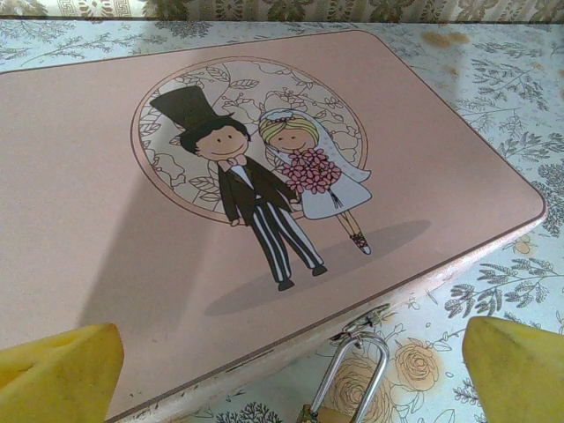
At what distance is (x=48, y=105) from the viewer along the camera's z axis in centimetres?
16.2

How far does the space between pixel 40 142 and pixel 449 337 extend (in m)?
0.248

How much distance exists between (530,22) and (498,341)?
0.651 meters

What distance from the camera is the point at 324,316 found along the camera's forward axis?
12.4 centimetres

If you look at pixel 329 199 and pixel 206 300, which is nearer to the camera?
pixel 206 300

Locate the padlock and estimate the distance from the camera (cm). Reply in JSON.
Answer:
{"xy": [357, 374], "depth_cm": 19.5}

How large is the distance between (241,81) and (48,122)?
0.098 meters

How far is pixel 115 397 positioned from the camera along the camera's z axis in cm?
10.0

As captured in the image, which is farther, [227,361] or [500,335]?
[227,361]

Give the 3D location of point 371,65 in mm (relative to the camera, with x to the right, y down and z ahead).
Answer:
(56, -96, 223)

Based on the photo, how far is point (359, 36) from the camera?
0.792 ft

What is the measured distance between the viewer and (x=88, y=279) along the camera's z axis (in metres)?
0.119

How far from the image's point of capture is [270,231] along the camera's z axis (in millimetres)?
141

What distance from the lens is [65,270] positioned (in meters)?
0.119

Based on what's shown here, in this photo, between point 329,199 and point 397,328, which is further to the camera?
point 397,328

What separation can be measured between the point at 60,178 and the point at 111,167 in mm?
20

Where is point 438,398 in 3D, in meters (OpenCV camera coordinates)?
(0.088, 0.107, 0.195)

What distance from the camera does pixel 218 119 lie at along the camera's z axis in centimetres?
17.3
